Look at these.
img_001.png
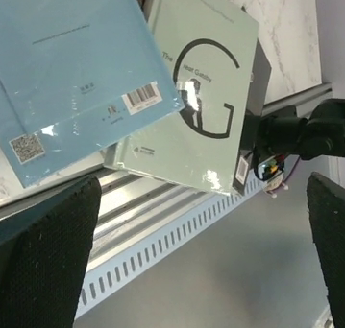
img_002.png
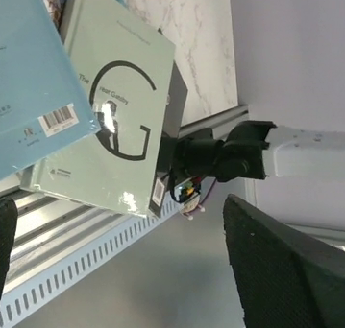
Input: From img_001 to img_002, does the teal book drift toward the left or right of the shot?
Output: left
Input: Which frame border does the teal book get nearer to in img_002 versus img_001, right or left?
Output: left
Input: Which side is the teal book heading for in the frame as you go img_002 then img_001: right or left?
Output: right
